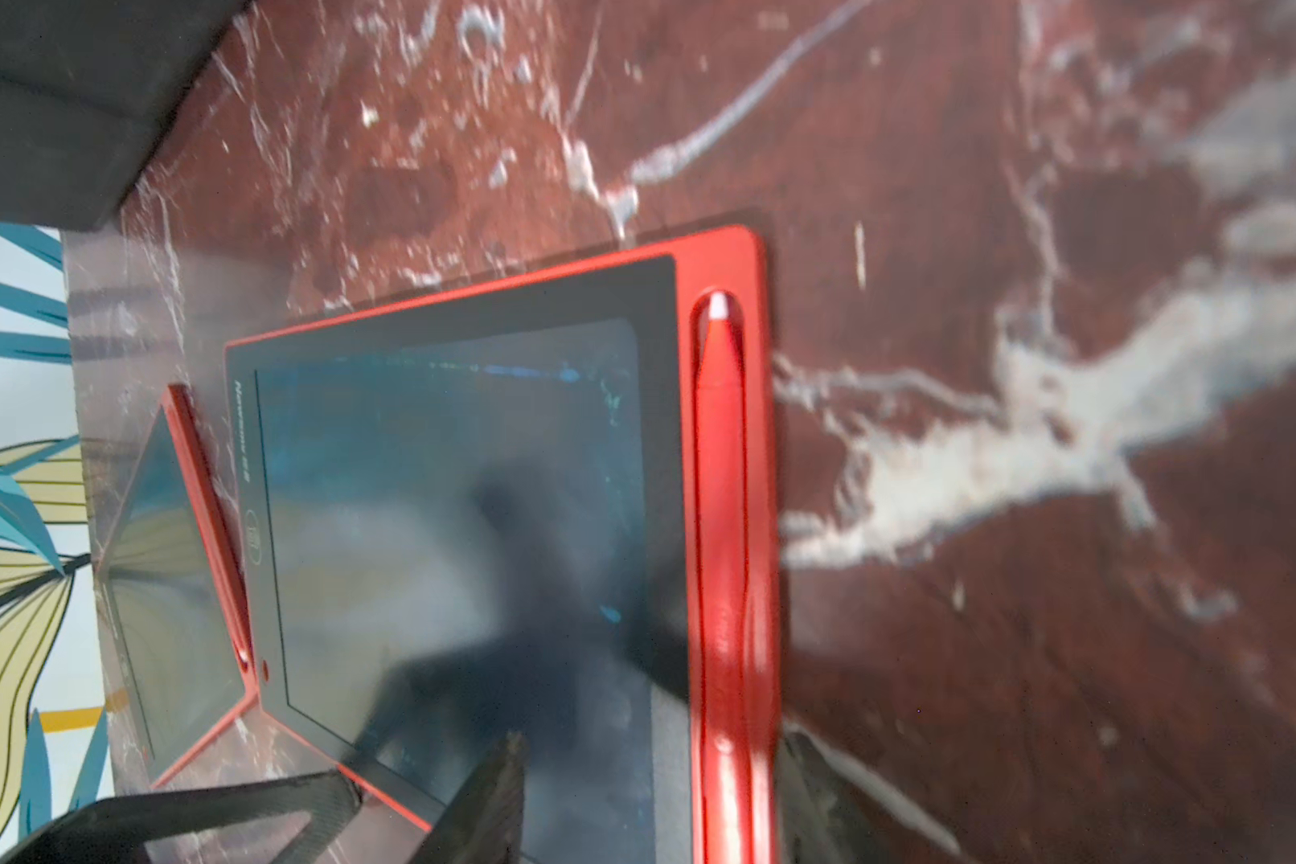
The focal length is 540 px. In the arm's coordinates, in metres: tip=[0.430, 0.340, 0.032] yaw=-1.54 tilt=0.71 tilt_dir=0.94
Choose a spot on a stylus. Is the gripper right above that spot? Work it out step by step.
Stylus: pixel (720, 375)
Where the gripper would land: (681, 733)
Gap right in the picture: about 0.009 m
Gap up in the picture: about 0.063 m
Picture right, in the arm's axes = (cos(yaw), sin(yaw)) = (cos(-1.54), sin(-1.54)) = (0.031, -1.000)
Picture up, in the arm's axes = (-sin(yaw), cos(yaw)) = (1.000, 0.031)
Move = gap right * picture right + gap up * picture up = 0.009 * (0.031, -1.000) + 0.063 * (1.000, 0.031) = (0.063, -0.007) m
Target = tip + move = (0.430, 0.340) + (0.063, -0.007) = (0.493, 0.333) m
Length of the move = sqrt(0.063^2 + (-0.007)^2) = 0.063 m
Lined up (within 0.02 m)? 0.063 >= 0.02, so no
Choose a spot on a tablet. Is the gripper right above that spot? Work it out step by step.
Tablet: pixel (469, 446)
Where the gripper would land: (681, 733)
Gap right in the picture: about -0.059 m
Gap up in the picture: about 0.050 m
Picture right, in the arm's axes = (cos(yaw), sin(yaw)) = (cos(-1.54), sin(-1.54)) = (0.031, -1.000)
Picture up, in the arm's axes = (-sin(yaw), cos(yaw)) = (1.000, 0.031)
Move = gap right * picture right + gap up * picture up = -0.059 * (0.031, -1.000) + 0.050 * (1.000, 0.031) = (0.048, 0.061) m
Target = tip + move = (0.430, 0.340) + (0.048, 0.061) = (0.478, 0.401) m
Length of the move = sqrt(0.048^2 + 0.061^2) = 0.078 m
Lined up (within 0.02 m)? 0.078 >= 0.02, so no
